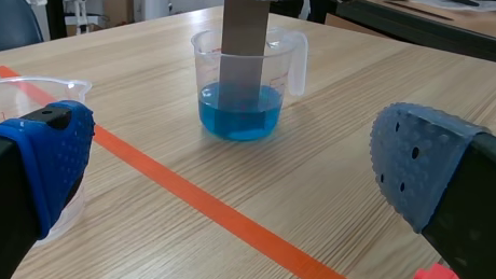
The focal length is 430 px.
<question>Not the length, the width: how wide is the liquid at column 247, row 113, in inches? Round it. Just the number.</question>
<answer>3</answer>
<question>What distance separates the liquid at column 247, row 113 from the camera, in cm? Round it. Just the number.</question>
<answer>37</answer>
